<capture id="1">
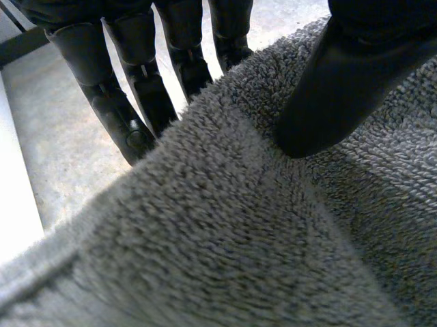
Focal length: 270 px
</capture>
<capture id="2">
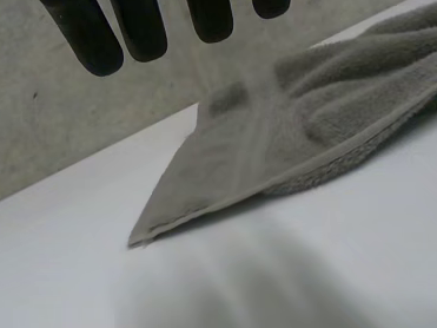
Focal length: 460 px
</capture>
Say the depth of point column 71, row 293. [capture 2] Approximately 0.34 metres.
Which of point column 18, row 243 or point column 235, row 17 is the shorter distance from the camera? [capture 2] Point column 18, row 243 is closer to the camera.
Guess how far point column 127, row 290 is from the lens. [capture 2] Estimated at 0.32 metres.
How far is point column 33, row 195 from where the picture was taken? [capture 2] About 0.58 metres.
